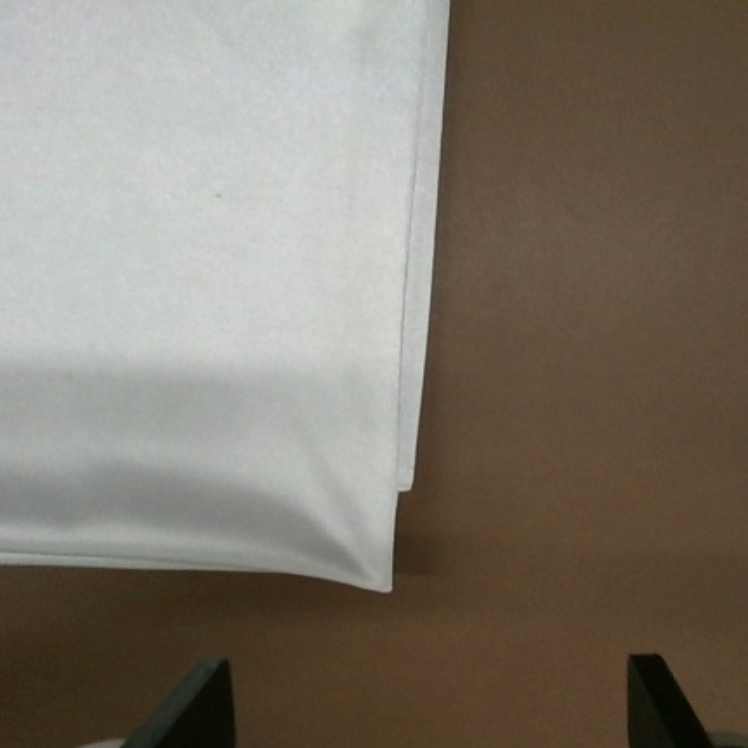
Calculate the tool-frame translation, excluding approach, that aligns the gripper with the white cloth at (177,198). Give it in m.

0.105 left, 0.134 up

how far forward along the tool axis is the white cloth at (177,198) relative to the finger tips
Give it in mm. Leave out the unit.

116

